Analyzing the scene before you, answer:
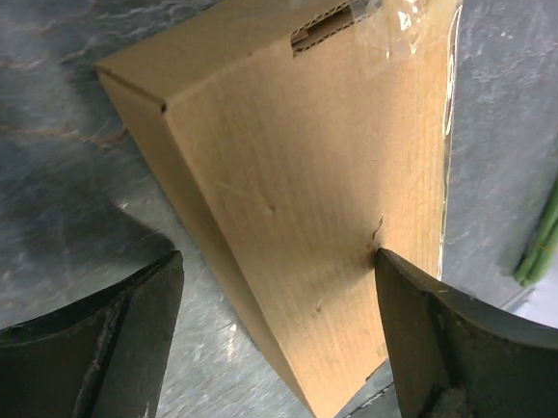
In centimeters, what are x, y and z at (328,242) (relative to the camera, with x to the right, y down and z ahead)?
(1.6, 1.0, 11.9)

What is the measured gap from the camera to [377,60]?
0.096 metres

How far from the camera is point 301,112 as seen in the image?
89 mm

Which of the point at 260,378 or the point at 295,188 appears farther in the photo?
the point at 260,378

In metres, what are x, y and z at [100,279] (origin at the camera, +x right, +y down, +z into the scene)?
(-0.064, 0.026, 0.136)

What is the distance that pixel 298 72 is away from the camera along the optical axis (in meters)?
0.084

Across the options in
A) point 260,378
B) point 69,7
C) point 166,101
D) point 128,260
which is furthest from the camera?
point 260,378

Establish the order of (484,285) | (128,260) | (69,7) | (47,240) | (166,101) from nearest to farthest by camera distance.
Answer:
(166,101), (69,7), (47,240), (128,260), (484,285)

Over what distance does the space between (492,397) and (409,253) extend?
9.6 centimetres

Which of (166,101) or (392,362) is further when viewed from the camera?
(392,362)

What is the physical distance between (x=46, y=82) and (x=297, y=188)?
0.073m

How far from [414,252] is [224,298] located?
0.090m

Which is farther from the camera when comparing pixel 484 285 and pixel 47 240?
pixel 484 285

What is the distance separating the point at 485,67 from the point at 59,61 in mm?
239

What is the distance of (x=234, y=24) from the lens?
95 millimetres

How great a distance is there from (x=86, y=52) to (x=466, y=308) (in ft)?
0.389

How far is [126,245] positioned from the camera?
13.7 cm

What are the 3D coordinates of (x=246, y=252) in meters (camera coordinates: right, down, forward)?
(-0.009, 0.012, 0.100)

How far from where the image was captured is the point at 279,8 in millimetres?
95

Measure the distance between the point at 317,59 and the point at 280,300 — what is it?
70 millimetres

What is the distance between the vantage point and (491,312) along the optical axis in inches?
3.41

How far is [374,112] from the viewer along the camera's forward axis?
10.5 cm

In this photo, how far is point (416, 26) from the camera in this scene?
99 mm
